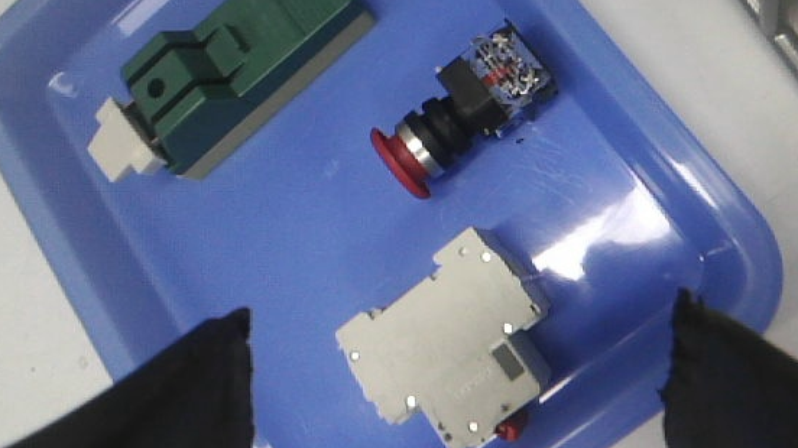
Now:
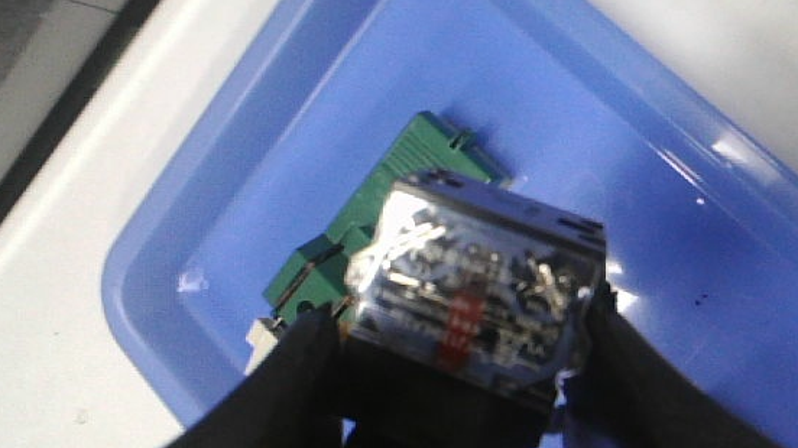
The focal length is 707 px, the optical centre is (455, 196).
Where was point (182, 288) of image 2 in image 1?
[54, 88]
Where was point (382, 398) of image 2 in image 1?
moved
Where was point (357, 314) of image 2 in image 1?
moved
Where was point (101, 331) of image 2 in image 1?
out of view
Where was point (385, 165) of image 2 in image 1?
out of view
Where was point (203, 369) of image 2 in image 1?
[55, 160]
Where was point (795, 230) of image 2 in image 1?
[586, 70]
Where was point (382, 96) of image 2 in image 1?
out of view
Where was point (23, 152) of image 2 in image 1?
out of view
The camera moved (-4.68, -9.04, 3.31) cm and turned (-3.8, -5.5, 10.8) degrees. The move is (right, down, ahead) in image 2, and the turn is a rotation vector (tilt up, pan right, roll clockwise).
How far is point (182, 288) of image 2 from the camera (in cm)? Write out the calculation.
Match in image 1: (54, 88)
Lens distortion: small
With the camera's turn undone = (54, 88) rotated by (3.8, 5.5, -10.8) degrees = (119, 114)
Parallax in y = 114 - 288 = -174 px
Pixels from centre = 114 - 196 = -82 px
Depth = (focal length * move down - pixels from centre * move ahead) / parallax = (707 * (-9.04) - (-82) * 3.31) / (-174) = (-6391.28 - (-271.42)) / (-174) = -6119.86 / (-174) = 35.2 cm
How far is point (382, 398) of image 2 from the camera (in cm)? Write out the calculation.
Match in image 1: it moved, so can't triangulate
Depth by eye ≈ 10.8 cm
